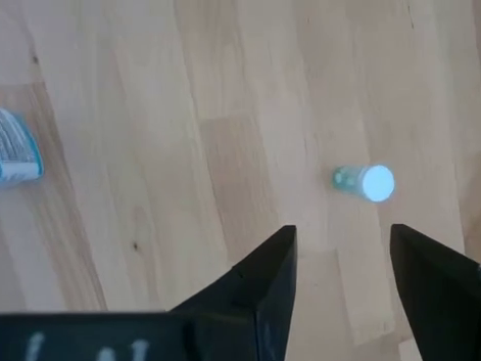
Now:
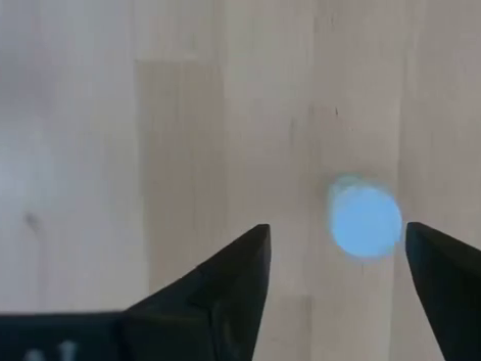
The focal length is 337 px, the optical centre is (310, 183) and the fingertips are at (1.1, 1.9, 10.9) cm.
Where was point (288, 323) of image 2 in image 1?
[325, 272]
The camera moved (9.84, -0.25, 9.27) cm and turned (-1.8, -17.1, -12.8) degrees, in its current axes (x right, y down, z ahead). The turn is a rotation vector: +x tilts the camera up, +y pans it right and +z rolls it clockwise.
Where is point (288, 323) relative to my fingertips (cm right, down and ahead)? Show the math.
Same point in image 1: (325, 272)
Lens distortion: small
With the camera's turn undone = (325, 272) rotated by (1.8, 17.1, 12.8) degrees = (408, 278)
Shift in x = 408 - 288 = 120 px
Pixels from centre = 408 - 310 = 98 px
Depth = (focal length * move right - pixels from centre * move ahead) / shift = (337 * 9.84 - 98 * 9.27) / 120 = (3316.08 - 908.46) / 120 = 2407.62 / 120 = 20.1 cm
Right of the camera = (x - centre x) * depth / focal length = (288 - 310) * 20.1 / 337 = -1.3 cm
Down from the camera = (y - centre y) * depth / focal length = (323 - 183) * 20.1 / 337 = 8.4 cm
Offset = (right, down, depth) - fingertips = (-1.3, 8.4, 20.1) - (1.1, 1.9, 10.9) = (-2.4, 6.5, 9.2) cm
Would closing now pinch that exact spot? no
